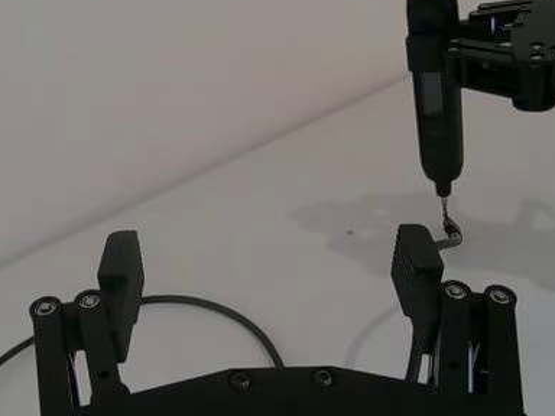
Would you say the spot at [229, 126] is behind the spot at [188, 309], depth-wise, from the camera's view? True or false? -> True
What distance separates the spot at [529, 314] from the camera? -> Around 12.9 inches
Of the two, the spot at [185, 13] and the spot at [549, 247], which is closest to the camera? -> The spot at [549, 247]
